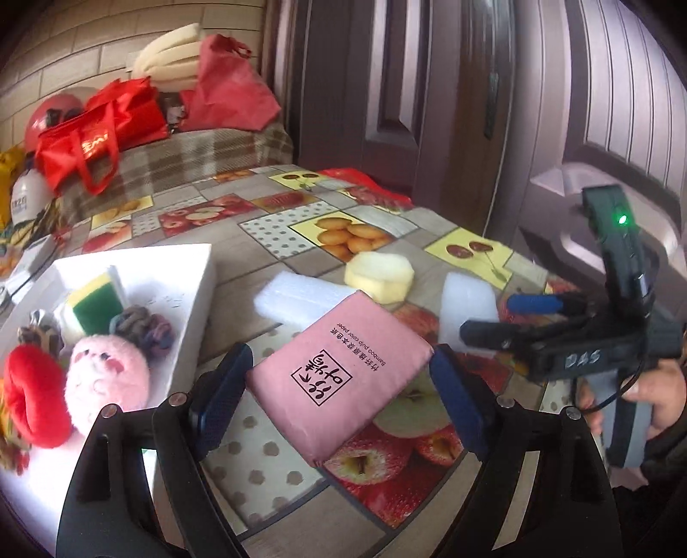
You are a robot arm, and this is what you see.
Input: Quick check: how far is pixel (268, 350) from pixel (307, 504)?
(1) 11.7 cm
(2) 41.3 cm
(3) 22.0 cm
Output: 1
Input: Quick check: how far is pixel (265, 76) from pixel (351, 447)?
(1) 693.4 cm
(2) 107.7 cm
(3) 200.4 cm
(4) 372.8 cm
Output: 2
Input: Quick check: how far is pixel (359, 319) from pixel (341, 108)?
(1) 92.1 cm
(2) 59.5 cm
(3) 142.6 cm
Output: 1
